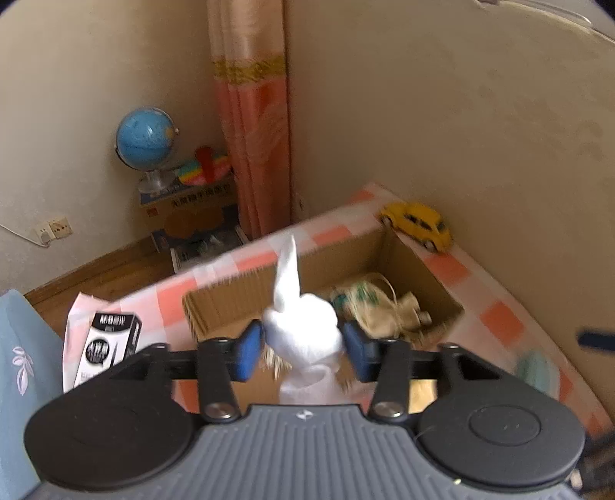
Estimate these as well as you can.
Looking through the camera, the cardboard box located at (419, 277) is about 28.2 cm away.
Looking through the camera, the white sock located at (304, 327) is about 13.2 cm away.
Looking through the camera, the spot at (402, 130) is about 41.0 cm away.
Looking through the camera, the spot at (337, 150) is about 59.6 cm away.
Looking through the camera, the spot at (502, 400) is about 5.4 cm away.
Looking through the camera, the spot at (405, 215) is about 39.4 cm away.
